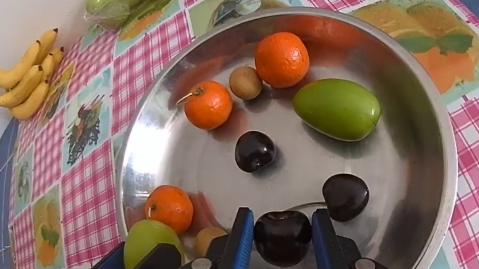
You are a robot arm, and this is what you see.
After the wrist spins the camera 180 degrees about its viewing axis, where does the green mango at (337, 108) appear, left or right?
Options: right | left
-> left
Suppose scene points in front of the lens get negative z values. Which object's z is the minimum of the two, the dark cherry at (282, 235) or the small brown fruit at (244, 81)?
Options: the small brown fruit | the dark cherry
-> the small brown fruit
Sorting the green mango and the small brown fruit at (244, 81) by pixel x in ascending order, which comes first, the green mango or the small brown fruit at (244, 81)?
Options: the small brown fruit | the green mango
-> the small brown fruit
